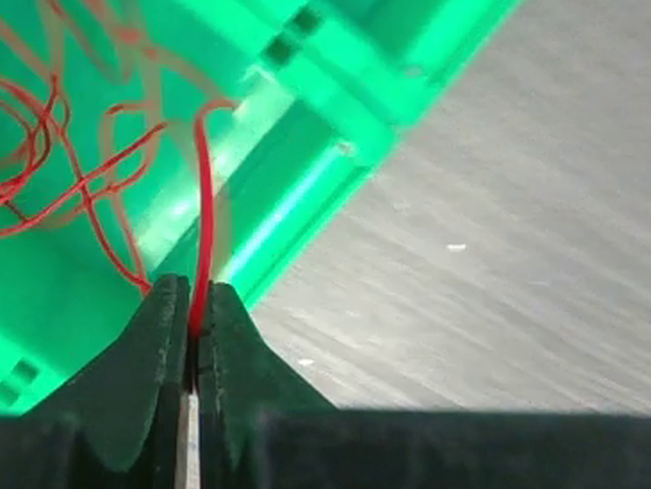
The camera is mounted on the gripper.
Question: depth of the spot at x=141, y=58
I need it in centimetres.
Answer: 25.5 centimetres.

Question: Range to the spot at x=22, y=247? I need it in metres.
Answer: 0.253 metres.

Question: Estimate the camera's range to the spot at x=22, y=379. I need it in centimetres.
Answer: 20.6 centimetres.

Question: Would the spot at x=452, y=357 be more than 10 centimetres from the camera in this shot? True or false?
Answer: True.

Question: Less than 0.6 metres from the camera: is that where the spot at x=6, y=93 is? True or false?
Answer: True.

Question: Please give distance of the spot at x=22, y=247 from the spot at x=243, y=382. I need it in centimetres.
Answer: 18.7 centimetres.

